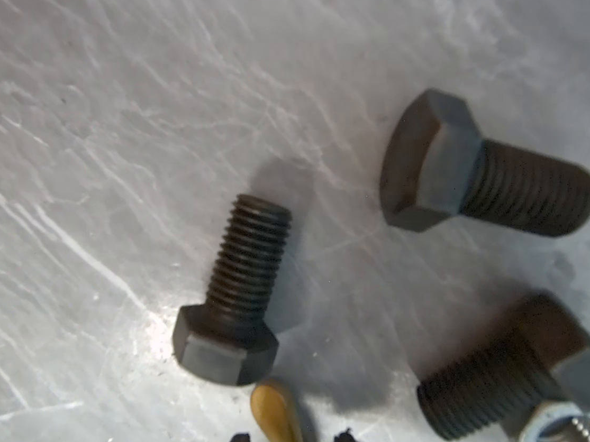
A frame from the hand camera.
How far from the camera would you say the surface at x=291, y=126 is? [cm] Its depth is about 9.0 centimetres.
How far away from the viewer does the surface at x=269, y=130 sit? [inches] 3.6 inches.
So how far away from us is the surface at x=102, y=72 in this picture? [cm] 9.3 centimetres.
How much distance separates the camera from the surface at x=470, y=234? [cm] Its depth is about 9.0 centimetres.
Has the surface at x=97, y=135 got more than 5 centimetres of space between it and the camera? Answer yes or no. Yes
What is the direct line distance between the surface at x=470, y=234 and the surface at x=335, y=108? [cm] Roughly 4.5 centimetres in a straight line.
